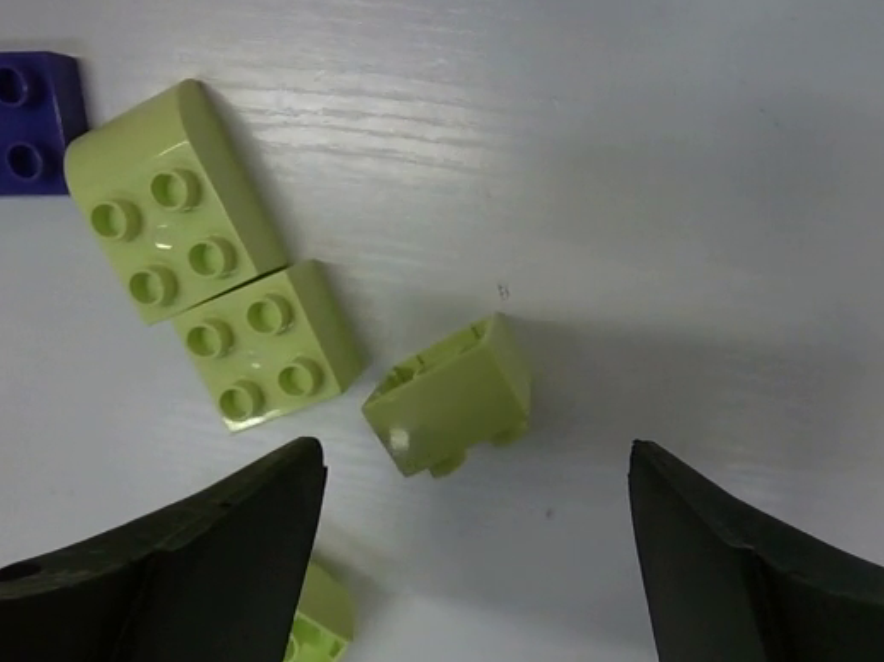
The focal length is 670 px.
<question>After spinning the image half a turn, is the pale yellow-green studded plastic brick near (164, 191) on the right-hand side?</question>
<answer>yes</answer>
<question>Quick one, camera's view: which side of the pale yellow-green studded plastic brick near (164, 191) is farther from the gripper, right or left?</question>
<answer>left</answer>
